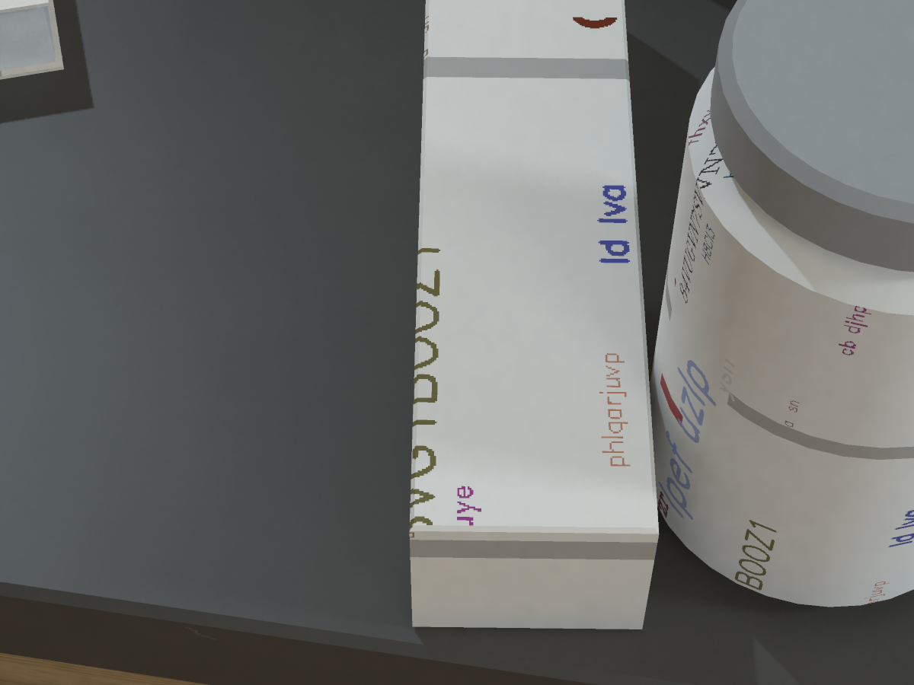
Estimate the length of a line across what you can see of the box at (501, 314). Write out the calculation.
Real span ≈ 4.5 cm
Edges: (416, 314), (644, 314)
Apparent span = 644 − 416 = 228 px
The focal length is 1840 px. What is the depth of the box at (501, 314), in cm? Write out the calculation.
Depth = focal length × real span ÷ apparent span = 1840 × 4.5 ÷ 228 = 36.3 cm
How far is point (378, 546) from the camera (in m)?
0.371
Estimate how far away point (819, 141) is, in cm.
27.8
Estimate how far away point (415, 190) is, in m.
0.430
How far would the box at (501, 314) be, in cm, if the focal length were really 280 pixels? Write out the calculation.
Depth = focal length × real span ÷ apparent span = 280 × 4.5 ÷ 228 = 5.5 cm
